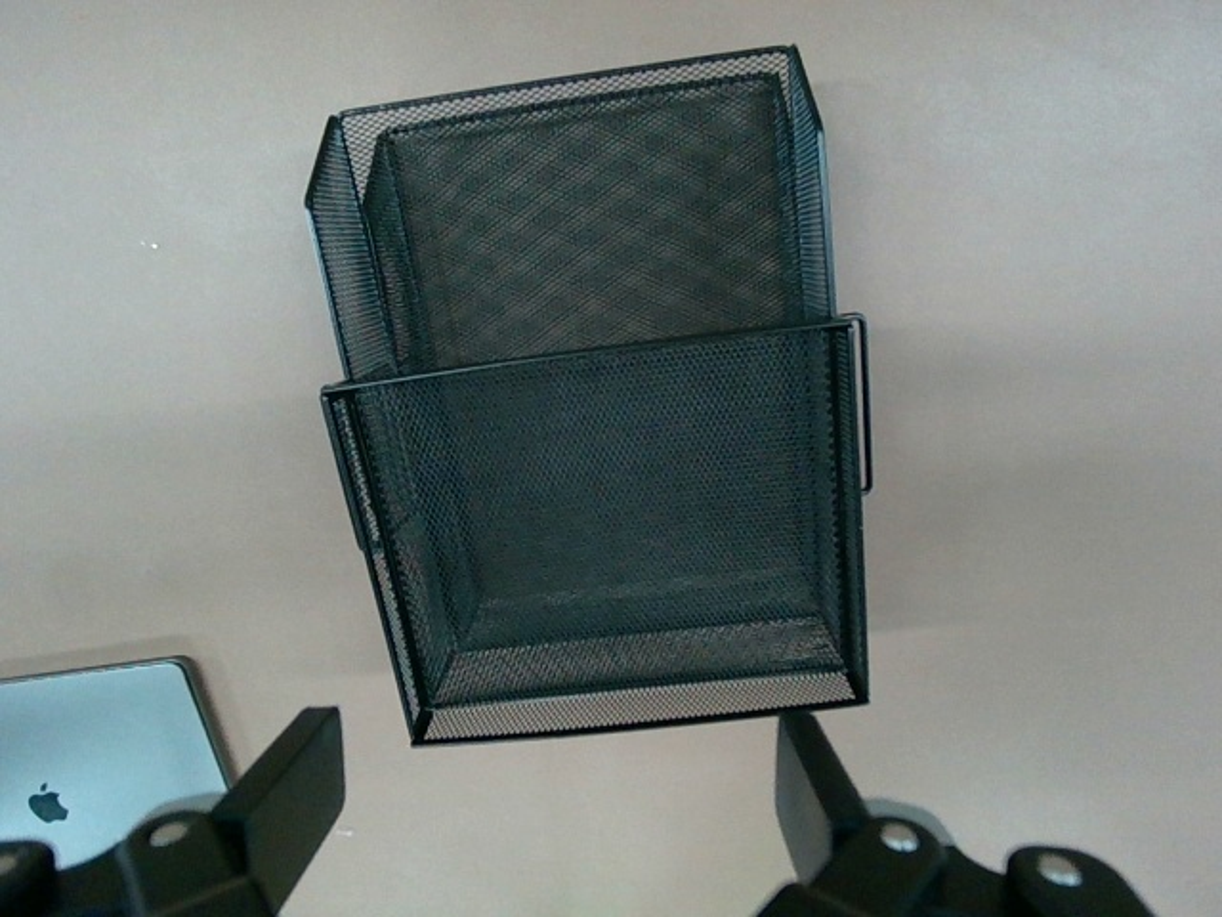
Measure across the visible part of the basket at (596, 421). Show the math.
Actual size ≈ 34.7 cm
Edges: (560, 79), (634, 724)
Apparent size = √((634 - 560)² + (724 - 79)²) = 649 px
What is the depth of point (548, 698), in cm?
41.5
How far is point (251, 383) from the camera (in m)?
0.50
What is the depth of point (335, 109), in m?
0.45
